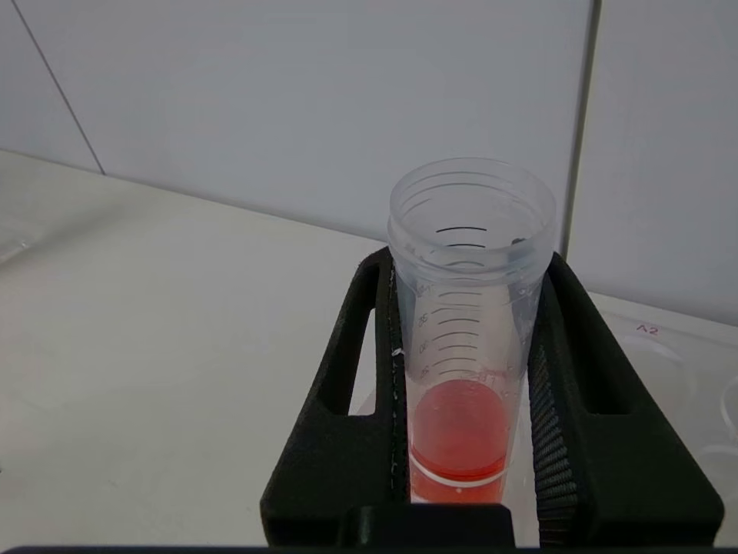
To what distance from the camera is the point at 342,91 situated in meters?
0.28

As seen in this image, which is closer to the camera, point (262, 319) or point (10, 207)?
point (262, 319)

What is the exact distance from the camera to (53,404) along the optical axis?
250 millimetres

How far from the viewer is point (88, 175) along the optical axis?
1.526ft

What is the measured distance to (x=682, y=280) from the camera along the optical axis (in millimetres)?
233

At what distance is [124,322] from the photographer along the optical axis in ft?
0.96

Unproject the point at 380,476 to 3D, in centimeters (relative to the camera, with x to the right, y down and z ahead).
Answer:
(0.2, 2.9, 7.3)

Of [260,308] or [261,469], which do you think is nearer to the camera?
[261,469]

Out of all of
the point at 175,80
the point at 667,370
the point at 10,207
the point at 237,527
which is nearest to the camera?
the point at 237,527

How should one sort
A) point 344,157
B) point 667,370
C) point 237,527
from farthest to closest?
point 344,157
point 667,370
point 237,527

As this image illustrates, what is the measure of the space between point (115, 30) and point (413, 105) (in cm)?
21.8

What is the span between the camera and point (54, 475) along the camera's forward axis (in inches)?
8.57

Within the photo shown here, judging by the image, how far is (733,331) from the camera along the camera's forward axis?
0.22 metres

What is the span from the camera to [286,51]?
0.925 feet

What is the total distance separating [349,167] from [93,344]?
0.17 m

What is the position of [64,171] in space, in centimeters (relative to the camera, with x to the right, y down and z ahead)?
(-27.2, -9.5, 48.0)

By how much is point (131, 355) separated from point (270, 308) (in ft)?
0.24

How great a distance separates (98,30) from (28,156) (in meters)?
0.23

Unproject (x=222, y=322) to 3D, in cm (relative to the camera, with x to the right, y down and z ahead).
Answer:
(-7.9, 2.5, 28.2)

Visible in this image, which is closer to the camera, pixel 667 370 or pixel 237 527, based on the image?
pixel 237 527

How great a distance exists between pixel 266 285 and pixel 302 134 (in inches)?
3.72

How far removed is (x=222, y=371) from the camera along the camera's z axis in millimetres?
252

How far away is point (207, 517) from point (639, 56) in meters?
0.24
